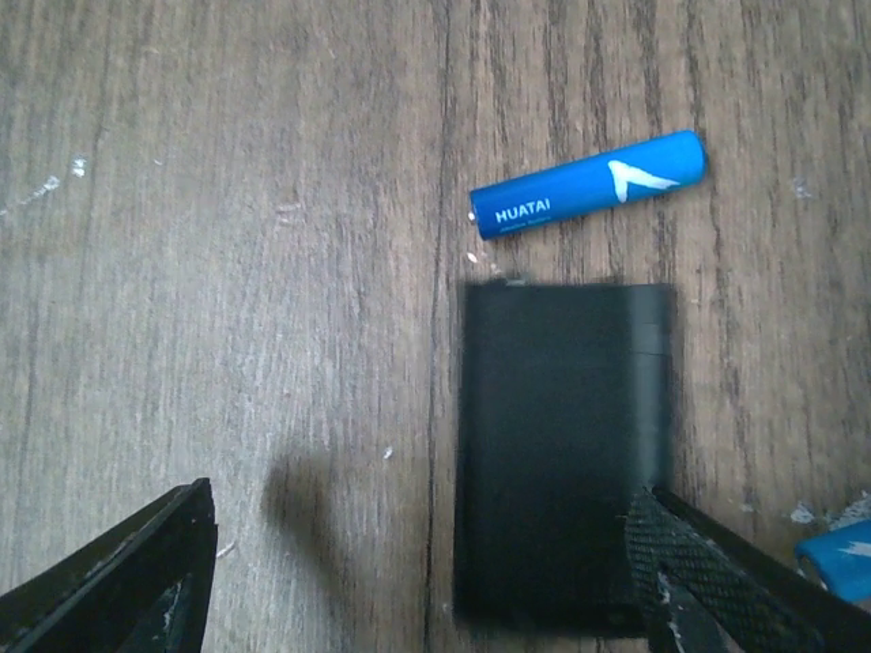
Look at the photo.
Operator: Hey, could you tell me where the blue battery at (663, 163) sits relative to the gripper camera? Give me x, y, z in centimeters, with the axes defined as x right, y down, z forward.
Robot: (4.2, -3.0, 9.6)
